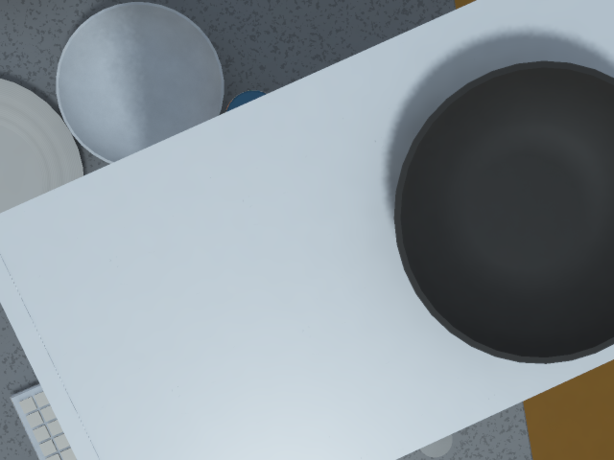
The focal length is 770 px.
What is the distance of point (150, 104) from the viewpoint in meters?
0.925

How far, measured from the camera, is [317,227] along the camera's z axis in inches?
14.90

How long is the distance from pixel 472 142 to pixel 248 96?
1.591ft

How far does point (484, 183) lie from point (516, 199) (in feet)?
0.058

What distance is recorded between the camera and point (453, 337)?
1.261ft

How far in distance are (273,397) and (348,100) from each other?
0.151 meters

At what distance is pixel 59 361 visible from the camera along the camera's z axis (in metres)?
0.377

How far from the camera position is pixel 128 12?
34.95 inches

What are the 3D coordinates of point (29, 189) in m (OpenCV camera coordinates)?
(-0.332, -0.049, 0.925)

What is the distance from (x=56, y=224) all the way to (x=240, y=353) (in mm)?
109

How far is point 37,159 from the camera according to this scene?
0.923m

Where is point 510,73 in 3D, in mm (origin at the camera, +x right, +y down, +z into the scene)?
(92, -71, 346)

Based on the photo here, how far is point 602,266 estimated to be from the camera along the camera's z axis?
0.376m

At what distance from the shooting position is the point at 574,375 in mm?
388

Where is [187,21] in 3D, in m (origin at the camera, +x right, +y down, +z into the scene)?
(-0.136, -0.238, 0.881)

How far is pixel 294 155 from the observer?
37.6 centimetres
